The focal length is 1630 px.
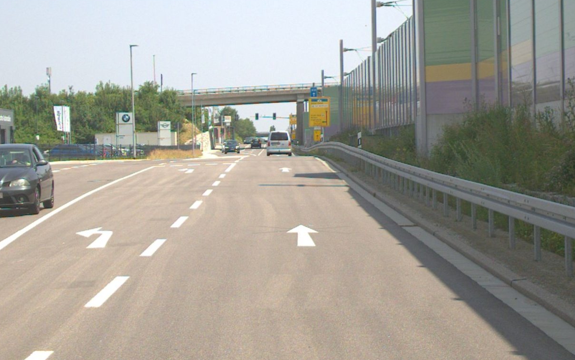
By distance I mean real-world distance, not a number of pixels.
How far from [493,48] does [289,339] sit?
123 ft

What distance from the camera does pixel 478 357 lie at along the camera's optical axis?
11.4 metres

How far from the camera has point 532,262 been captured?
1899 centimetres

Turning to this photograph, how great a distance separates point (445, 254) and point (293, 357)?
966 centimetres

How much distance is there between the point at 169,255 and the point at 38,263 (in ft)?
5.40

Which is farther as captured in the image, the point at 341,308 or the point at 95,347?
the point at 341,308

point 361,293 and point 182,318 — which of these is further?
point 361,293

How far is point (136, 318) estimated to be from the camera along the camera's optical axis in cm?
1361

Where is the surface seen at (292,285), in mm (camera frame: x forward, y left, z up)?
(16686, -53, -1070)

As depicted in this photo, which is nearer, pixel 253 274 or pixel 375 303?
pixel 375 303

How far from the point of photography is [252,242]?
22.9 m

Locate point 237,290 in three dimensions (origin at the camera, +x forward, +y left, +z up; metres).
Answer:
(16.38, 0.50, -1.10)

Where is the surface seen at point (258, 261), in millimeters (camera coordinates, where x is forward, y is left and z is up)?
(19744, 353, -979)

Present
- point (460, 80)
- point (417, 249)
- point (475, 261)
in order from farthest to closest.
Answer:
point (460, 80), point (417, 249), point (475, 261)

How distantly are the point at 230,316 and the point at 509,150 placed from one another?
751 inches

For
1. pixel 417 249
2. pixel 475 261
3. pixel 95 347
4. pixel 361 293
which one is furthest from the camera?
pixel 417 249

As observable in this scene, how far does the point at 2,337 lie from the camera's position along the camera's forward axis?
12538 millimetres

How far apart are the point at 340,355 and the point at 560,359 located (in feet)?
5.12

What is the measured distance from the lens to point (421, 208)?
3162 cm

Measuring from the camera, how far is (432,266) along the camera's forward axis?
19.1 meters

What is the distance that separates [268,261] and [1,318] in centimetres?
622

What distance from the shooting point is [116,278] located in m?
17.5

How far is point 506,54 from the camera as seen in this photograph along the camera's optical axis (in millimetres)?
49967
